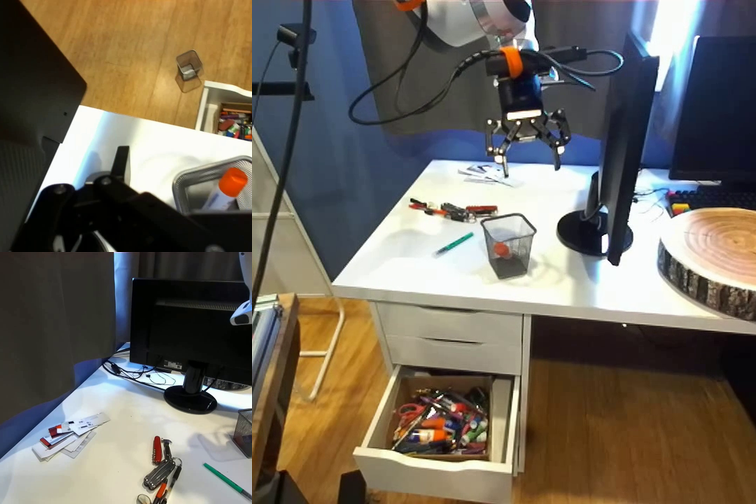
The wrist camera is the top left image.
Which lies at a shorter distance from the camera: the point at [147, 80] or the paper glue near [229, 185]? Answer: the paper glue near [229, 185]
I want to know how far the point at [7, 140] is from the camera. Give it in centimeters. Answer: 19.6 cm
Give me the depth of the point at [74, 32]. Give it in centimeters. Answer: 137.7 cm
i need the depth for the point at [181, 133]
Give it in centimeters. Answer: 39.6 cm
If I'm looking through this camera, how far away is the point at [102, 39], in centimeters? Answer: 133.7 cm
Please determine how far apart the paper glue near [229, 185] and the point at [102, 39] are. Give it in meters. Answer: 1.194 m
